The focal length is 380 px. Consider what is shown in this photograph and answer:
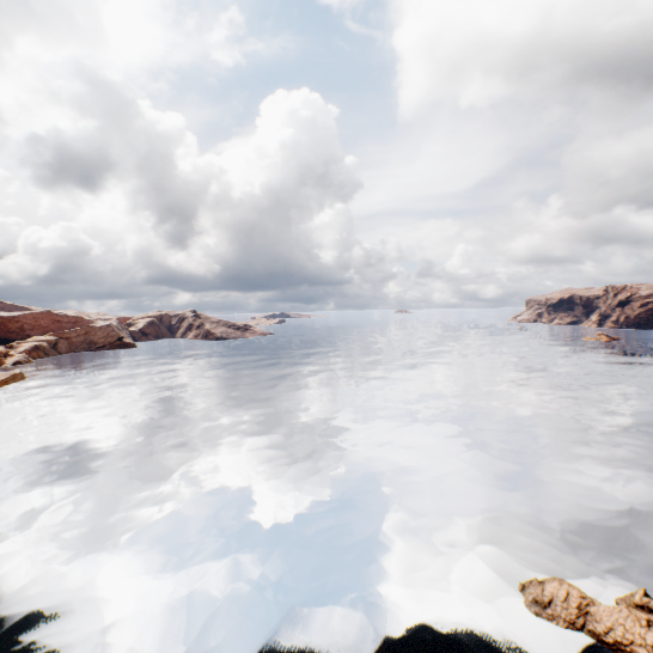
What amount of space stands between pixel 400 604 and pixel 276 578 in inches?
208

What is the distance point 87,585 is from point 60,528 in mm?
6050

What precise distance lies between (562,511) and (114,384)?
59534 mm

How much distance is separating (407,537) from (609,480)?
15.4 metres

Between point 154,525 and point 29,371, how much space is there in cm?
7228

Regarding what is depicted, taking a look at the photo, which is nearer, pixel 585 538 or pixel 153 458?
pixel 585 538

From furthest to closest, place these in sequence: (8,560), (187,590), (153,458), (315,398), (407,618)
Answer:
(315,398) > (153,458) > (8,560) > (187,590) > (407,618)

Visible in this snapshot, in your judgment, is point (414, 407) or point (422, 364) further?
point (422, 364)

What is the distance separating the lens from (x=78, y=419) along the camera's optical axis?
40823 millimetres

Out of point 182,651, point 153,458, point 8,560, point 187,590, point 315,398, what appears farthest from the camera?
point 315,398

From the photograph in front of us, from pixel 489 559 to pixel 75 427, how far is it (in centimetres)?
3856

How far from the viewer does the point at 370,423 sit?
3762 cm

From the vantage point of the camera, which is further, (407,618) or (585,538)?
(585,538)

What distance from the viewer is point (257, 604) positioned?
15.3m

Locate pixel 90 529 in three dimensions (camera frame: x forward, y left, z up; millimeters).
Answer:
(20458, 12914, -11132)

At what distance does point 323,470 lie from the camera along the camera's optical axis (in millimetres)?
27319

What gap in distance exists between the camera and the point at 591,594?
15806 mm

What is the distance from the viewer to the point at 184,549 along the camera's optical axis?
1872cm

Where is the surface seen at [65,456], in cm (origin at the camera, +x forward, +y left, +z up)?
(3058, 2144, -1074)

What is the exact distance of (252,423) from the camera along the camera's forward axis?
3823cm

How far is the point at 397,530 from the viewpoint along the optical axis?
66.3ft

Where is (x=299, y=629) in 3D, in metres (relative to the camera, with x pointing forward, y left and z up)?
(14.14, 1.02, -11.20)

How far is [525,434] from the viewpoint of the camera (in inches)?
1343
